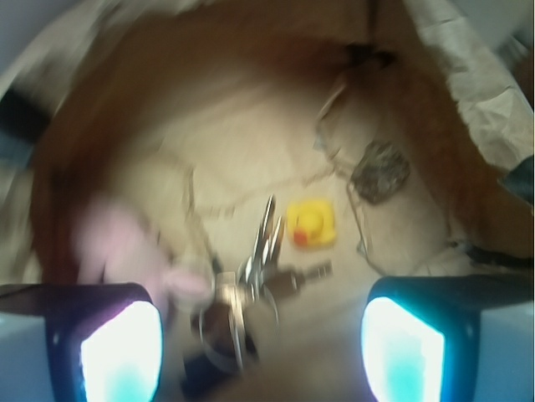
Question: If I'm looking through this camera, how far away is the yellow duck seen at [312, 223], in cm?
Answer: 16.9 centimeters.

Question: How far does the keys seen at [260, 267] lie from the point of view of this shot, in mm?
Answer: The camera is 186 millimeters from the keys seen at [260, 267].

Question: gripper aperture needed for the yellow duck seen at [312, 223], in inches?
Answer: I'd put it at 1.2 inches.

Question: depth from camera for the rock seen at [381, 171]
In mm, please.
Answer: It's about 168 millimeters away.

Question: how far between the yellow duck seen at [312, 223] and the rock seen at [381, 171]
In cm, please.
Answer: About 5.4 centimeters, straight-line.

